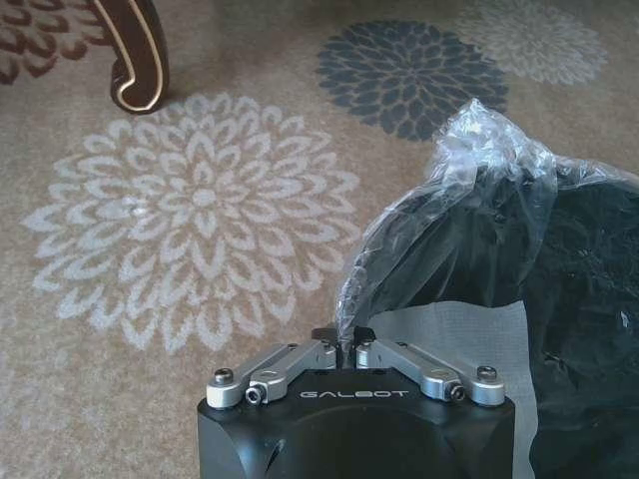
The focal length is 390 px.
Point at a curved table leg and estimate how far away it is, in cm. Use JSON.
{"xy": [135, 55], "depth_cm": 55.9}
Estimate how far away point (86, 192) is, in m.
0.55
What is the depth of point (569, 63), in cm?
83.2
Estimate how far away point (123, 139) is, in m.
0.61
